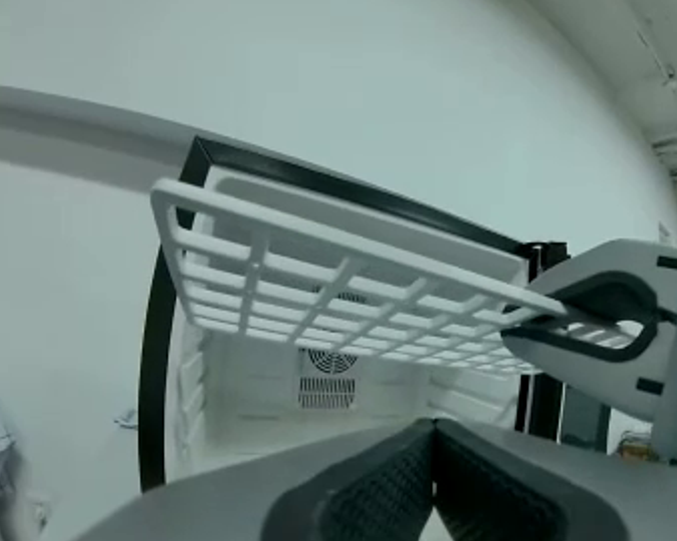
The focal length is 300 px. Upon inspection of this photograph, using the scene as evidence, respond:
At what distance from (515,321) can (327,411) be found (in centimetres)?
39.0

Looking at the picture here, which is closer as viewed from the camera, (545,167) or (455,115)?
(455,115)

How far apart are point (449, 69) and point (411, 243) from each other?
106.6 cm

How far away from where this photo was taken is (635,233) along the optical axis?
145.3 centimetres

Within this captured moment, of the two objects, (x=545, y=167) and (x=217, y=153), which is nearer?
(x=217, y=153)

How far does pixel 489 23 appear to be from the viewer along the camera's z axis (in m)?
1.109

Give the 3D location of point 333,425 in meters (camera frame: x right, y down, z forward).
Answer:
(-0.017, 0.250, 0.469)

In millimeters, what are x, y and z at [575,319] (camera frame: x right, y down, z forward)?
(139, 31, 142)

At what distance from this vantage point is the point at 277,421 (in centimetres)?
44.4

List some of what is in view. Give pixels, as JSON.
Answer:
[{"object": "shelf", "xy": [327, 281]}]

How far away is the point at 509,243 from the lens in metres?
0.349

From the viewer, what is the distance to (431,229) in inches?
12.26

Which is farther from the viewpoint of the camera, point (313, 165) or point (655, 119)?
point (655, 119)

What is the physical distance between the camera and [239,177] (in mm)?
265

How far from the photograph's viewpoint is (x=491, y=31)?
1106 millimetres

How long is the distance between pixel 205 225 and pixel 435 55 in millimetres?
1170

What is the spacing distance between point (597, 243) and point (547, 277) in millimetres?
1703

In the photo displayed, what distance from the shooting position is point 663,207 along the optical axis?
1.735m
